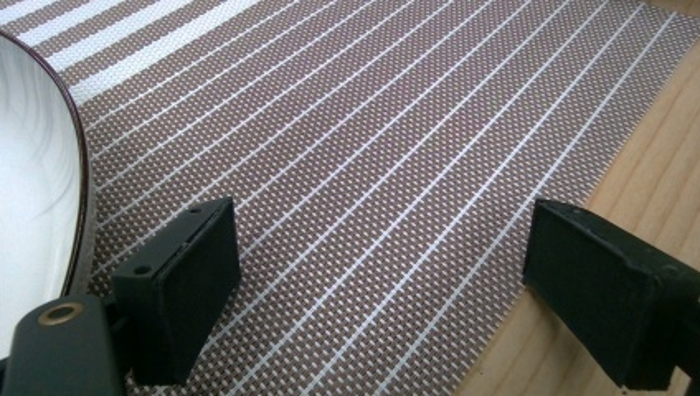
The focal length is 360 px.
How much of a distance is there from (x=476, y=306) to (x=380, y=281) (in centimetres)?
2.6

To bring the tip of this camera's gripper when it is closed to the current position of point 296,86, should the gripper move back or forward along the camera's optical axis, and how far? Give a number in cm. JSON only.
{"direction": "forward", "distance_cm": 2.1}

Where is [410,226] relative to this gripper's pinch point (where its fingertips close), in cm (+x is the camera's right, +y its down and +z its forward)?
(0.8, 0.1, -0.6)

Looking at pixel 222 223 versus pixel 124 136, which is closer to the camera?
pixel 222 223

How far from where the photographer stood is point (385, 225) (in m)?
0.107

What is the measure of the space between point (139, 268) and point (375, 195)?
69 mm

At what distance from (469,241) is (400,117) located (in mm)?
50

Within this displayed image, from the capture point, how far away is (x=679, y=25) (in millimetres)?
152

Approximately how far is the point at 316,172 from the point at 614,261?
8.1cm

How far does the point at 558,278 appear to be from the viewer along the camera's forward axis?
0.079 meters

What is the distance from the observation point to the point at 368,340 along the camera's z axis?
9.2 centimetres

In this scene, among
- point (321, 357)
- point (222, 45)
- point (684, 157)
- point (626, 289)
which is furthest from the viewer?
point (222, 45)

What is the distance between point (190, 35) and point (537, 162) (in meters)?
0.144

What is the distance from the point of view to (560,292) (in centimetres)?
7.8

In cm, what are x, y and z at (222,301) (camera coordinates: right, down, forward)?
(-2.9, 2.3, 8.0)

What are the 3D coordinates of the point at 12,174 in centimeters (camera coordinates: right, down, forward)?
(-10.0, -0.7, 10.6)

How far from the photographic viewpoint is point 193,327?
6.8 cm

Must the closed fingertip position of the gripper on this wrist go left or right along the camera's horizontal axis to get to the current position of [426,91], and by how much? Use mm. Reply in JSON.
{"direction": "right", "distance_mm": 19}

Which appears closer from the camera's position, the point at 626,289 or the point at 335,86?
the point at 626,289

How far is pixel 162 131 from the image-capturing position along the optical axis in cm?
12.4

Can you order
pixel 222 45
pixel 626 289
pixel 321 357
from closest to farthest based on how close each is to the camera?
pixel 626 289 → pixel 321 357 → pixel 222 45

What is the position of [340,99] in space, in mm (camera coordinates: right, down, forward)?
(-3, -36, 132)

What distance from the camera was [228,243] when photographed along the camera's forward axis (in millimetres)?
84

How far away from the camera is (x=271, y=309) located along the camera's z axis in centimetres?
9.6

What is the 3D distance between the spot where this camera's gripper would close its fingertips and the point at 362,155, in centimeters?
2.3

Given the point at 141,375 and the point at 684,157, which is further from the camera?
the point at 684,157

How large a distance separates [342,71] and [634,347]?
0.119 metres
